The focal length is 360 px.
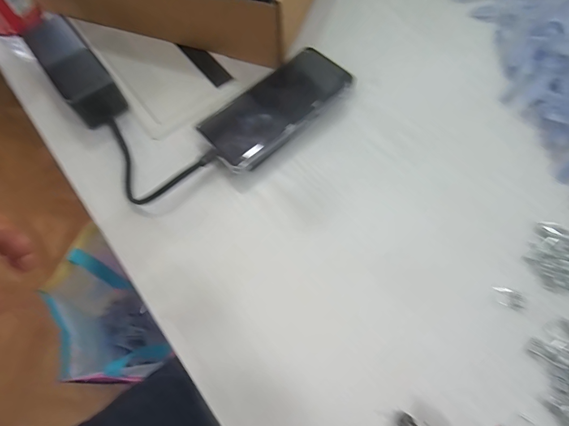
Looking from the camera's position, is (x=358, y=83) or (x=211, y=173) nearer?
(x=211, y=173)

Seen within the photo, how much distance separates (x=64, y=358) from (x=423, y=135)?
2.393 ft

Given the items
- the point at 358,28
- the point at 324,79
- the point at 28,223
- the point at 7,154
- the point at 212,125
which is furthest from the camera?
the point at 7,154

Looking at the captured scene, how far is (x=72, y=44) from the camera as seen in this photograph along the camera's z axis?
37.2 centimetres

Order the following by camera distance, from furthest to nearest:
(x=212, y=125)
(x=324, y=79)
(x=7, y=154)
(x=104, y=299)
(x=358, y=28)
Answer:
(x=7, y=154) → (x=104, y=299) → (x=358, y=28) → (x=324, y=79) → (x=212, y=125)

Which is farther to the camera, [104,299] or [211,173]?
[104,299]

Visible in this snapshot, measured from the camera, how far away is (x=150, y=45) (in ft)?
1.479

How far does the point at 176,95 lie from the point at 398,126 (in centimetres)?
25.5

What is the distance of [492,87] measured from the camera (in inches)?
15.84

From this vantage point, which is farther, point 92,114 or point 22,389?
point 22,389

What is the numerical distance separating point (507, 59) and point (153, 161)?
16.18 inches

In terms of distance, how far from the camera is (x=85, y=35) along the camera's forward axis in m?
0.445

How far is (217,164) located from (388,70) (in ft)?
0.752

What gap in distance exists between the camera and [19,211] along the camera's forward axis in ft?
3.654

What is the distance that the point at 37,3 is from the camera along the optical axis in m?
0.408

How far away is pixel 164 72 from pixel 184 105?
0.215 feet

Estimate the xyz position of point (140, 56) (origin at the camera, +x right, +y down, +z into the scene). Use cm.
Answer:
(-17.9, -19.5, 44.7)

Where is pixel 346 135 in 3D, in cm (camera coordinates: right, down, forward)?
(6.7, -8.3, 38.7)

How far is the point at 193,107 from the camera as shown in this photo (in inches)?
16.02

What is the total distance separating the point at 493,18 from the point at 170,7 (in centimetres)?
39.2

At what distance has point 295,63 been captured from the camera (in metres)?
0.400

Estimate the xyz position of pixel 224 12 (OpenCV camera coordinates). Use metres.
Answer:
(-0.068, -0.228, 0.410)

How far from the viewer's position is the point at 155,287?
321mm
